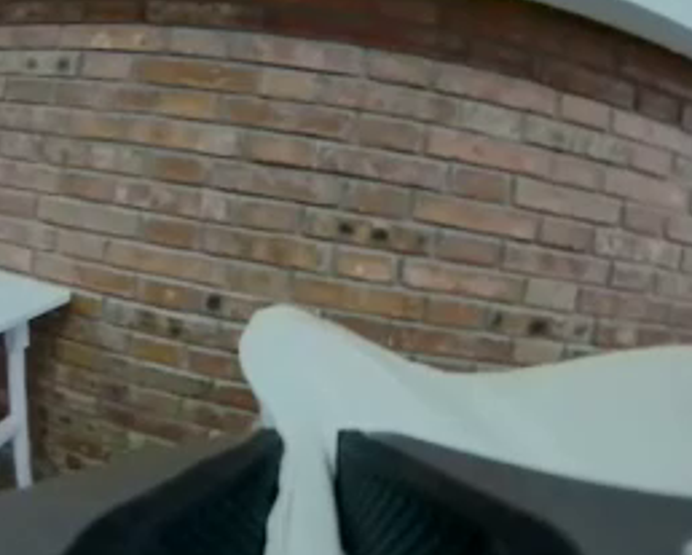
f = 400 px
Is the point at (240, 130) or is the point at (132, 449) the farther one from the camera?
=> The point at (132, 449) is the farther one.
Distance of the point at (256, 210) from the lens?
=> Roughly 0.690 meters.
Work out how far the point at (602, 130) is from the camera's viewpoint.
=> That's 0.685 meters.
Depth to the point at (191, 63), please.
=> Maybe 0.629 meters.
